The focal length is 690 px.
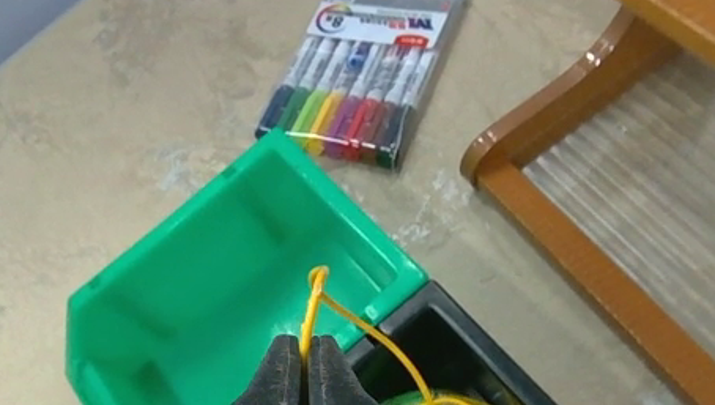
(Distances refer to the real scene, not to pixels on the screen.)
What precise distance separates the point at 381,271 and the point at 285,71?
0.641 ft

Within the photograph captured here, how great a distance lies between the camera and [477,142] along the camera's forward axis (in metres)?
0.373

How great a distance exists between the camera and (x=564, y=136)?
406 millimetres

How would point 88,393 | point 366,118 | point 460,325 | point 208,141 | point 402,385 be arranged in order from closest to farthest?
point 460,325 < point 402,385 < point 88,393 < point 366,118 < point 208,141

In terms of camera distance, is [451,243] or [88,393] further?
[451,243]

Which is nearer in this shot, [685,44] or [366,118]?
[685,44]

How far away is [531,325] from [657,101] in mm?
150

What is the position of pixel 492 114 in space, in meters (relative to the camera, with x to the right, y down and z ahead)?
(0.081, -0.052, 0.429)

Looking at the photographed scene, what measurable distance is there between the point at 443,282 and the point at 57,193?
29.0 centimetres

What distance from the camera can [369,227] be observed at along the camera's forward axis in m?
0.318

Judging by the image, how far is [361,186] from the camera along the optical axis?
0.425 m

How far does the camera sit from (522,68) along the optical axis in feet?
1.446

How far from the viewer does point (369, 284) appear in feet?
1.262

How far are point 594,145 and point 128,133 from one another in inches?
12.46

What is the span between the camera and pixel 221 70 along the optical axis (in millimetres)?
505

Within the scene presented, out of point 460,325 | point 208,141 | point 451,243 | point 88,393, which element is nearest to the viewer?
point 460,325

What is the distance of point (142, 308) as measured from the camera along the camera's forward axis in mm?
363

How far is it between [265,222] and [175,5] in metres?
0.257

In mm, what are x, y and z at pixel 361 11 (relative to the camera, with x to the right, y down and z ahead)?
(2, -127, 479)

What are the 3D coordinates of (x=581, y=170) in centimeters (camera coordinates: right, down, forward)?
(12.4, -1.7, 39.2)

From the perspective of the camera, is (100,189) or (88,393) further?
(100,189)

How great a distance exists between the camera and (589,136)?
40.2cm

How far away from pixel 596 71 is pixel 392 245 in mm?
155
